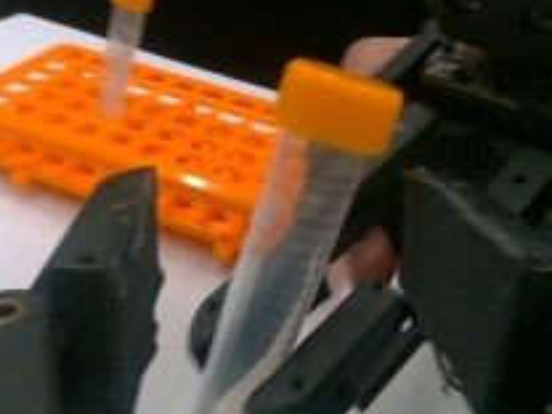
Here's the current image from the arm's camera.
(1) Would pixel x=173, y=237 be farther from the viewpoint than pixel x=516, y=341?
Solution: yes
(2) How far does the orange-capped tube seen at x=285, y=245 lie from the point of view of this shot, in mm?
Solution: 105 millimetres
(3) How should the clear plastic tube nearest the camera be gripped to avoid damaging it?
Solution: Gently, without squeezing too hard
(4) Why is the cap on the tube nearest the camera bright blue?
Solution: The cap on that tube is not blue; it is orange.
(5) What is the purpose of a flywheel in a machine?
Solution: Storing rotational energy
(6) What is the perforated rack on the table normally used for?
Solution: Holding tubes upright
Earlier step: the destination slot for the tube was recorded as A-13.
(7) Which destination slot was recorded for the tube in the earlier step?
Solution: A-13
